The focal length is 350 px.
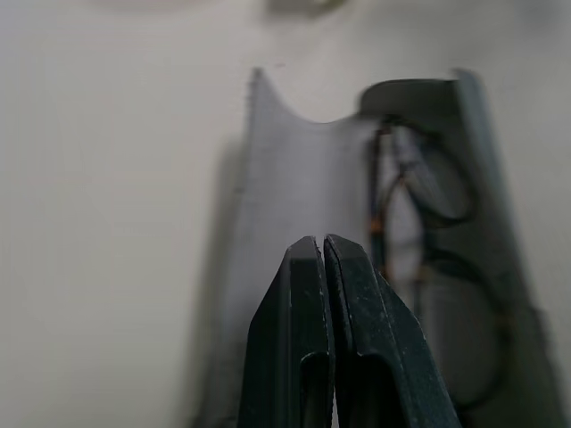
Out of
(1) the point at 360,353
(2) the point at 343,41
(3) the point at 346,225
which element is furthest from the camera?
(2) the point at 343,41

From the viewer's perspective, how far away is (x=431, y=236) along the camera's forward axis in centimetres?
14.0

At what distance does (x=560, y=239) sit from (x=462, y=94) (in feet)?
0.227

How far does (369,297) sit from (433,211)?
0.295 ft

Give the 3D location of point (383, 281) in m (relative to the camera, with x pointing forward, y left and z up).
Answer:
(0.072, -0.020, -0.014)

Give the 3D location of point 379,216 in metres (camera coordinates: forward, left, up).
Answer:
(0.150, -0.041, 0.000)

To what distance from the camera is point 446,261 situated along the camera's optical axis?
0.133 metres

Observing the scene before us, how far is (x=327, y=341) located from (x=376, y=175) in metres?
0.121

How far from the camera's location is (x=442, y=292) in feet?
0.420

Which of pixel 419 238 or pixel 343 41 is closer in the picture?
pixel 419 238

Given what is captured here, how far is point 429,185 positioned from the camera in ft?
0.485

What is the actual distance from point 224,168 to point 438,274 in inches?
4.54

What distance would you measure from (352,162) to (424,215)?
0.151 feet

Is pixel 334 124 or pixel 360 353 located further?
pixel 334 124

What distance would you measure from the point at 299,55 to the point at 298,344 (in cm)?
19.9

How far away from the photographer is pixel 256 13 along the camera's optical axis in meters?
0.243

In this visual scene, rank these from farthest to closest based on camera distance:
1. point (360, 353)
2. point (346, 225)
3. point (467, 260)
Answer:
point (346, 225) → point (467, 260) → point (360, 353)

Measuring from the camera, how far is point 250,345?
0.063 meters

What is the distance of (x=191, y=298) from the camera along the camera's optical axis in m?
0.160

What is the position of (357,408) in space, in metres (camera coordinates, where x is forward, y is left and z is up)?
(0.063, -0.013, -0.035)

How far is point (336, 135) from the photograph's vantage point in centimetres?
18.3

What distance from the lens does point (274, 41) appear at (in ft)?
0.745
